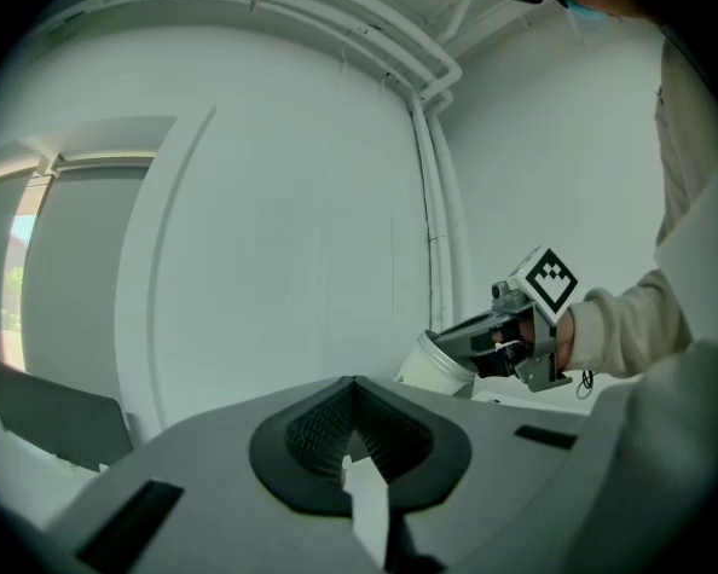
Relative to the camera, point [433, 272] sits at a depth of 81.1 cm.
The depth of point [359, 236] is 62.7 cm.
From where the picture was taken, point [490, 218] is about 87.9 cm away.
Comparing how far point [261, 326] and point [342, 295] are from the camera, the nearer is point [261, 326].
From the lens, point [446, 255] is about 77.1 cm away.
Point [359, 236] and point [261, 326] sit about 42.7 cm from each other.
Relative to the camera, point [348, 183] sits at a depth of 62.6 cm.
